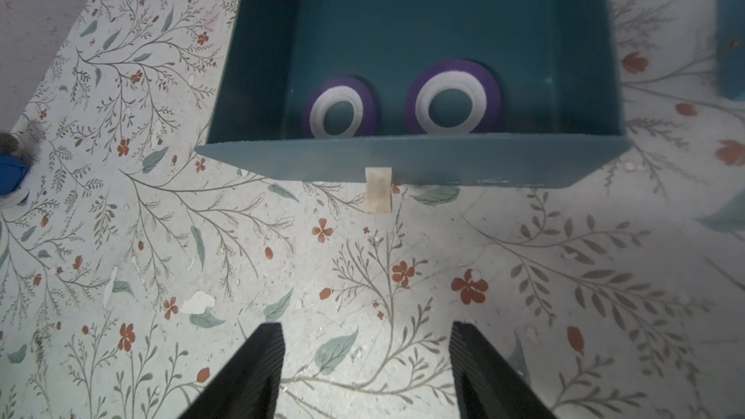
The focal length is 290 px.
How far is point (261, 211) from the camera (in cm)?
21.2
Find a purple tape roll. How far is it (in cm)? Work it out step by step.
Position in the image: (456, 74)
Edge pixels: (406, 96), (500, 96)
Size in pixels = 500 - 406 = 94 px
Actual size ≈ 5.5 cm
Distance from the camera = focal length * actual size / size in pixels = 290 * 5.5 / 94 = 17.0 cm
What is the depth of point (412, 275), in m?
0.165
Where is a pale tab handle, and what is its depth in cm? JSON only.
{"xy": [378, 174], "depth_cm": 14.6}
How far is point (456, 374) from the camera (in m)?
0.102
